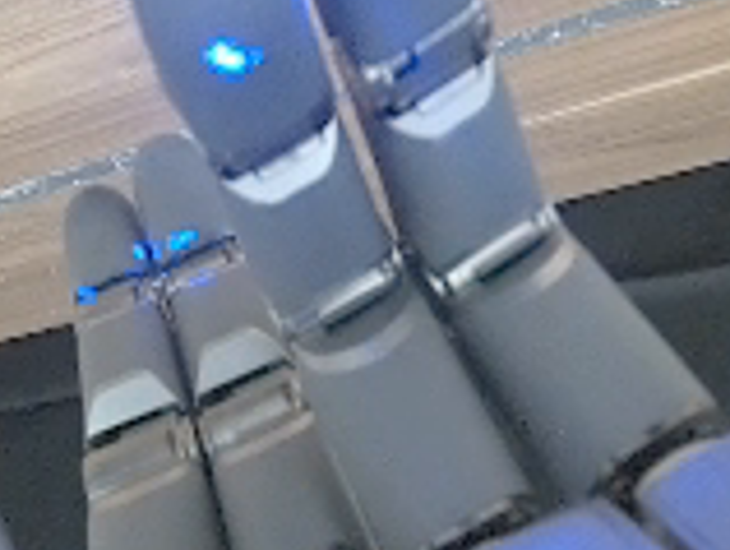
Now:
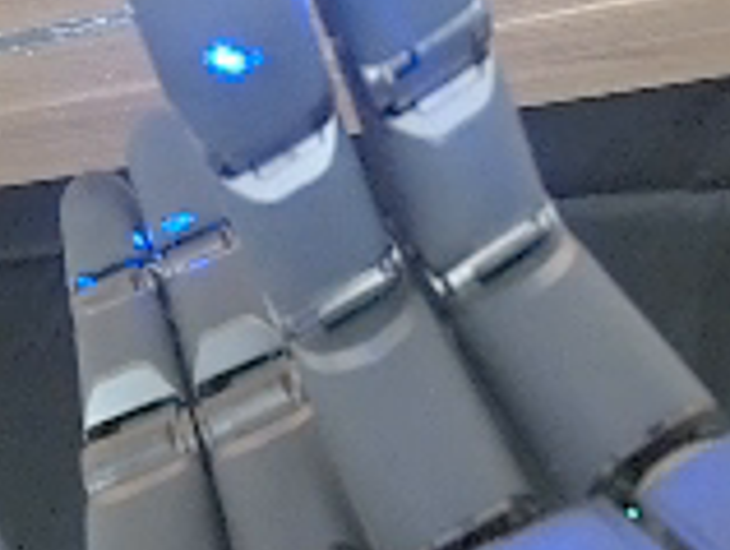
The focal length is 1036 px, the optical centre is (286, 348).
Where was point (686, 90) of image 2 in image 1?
[718, 169]
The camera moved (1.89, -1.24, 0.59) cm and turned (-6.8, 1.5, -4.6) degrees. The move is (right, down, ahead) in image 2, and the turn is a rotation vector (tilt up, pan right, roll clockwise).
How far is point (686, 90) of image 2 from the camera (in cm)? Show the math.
Same point in image 1: (718, 169)
Lens distortion: small, but non-square pixels can throw off triangulation
Depth by eye ≈ 60.5 cm
